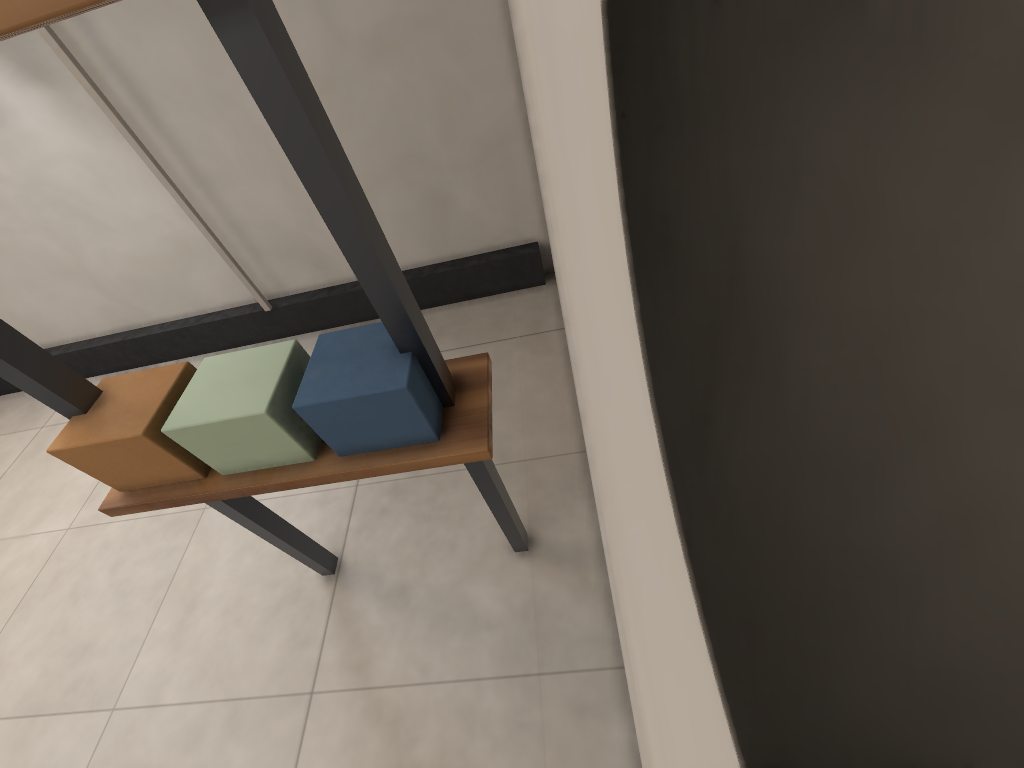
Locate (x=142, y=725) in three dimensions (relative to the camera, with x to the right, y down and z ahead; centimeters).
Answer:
(-98.8, 91.3, 118.3)

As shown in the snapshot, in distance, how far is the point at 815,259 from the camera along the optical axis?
17.7 cm

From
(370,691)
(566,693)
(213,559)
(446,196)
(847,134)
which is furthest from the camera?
(446,196)

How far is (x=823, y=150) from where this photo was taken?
0.528 feet

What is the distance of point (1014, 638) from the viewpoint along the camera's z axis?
4.64 inches

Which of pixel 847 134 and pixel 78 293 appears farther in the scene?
pixel 78 293

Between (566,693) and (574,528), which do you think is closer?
(566,693)

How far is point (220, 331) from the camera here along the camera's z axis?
218.8cm

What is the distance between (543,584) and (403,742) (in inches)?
18.81

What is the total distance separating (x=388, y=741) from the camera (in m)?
1.042

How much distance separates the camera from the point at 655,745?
7.5cm

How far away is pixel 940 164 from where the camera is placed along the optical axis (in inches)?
4.54

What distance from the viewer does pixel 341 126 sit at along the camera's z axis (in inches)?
63.06

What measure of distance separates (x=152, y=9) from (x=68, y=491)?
1824 millimetres

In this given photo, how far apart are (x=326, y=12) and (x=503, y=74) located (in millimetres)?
568

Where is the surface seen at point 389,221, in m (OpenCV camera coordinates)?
(-0.520, -0.690, 1.879)

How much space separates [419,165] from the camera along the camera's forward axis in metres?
1.713

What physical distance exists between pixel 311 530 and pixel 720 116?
1.579 meters

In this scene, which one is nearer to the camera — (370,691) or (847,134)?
(847,134)

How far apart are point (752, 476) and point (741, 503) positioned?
0.041m

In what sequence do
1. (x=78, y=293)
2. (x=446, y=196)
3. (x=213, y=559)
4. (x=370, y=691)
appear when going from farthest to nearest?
(x=78, y=293)
(x=446, y=196)
(x=213, y=559)
(x=370, y=691)

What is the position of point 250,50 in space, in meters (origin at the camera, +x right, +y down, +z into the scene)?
(-0.229, -0.292, 0.387)

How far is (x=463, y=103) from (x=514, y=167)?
28.6cm
